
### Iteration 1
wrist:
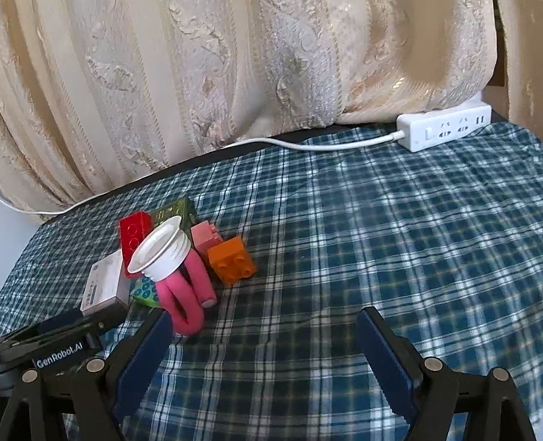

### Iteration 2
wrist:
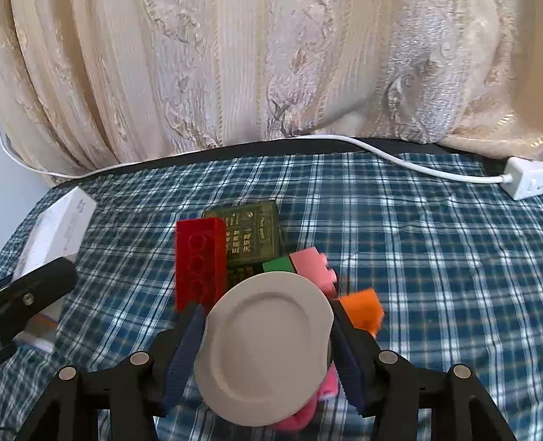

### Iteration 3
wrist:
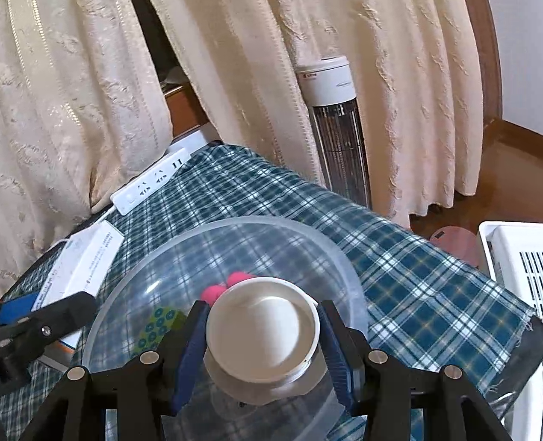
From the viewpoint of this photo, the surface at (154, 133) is forty-four centimetres away.
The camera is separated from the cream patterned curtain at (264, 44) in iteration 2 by twenty-eight centimetres.
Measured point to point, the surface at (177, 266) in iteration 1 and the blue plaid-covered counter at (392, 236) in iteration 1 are eighteen centimetres apart.
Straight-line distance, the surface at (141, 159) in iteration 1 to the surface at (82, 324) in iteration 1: forty-two centimetres.
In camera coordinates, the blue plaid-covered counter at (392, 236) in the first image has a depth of twenty-two centimetres.
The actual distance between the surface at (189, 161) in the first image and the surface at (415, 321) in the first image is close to forty-four centimetres.
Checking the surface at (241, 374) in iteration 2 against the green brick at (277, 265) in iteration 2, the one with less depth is the surface at (241, 374) in iteration 2.
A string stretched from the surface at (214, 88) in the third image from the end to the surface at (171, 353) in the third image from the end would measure thirty-seven centimetres.
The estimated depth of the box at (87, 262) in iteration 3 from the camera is thirteen centimetres.
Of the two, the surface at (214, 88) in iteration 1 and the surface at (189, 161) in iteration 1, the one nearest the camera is the surface at (214, 88) in iteration 1.
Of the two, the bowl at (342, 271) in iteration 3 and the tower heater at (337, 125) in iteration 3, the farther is the tower heater.
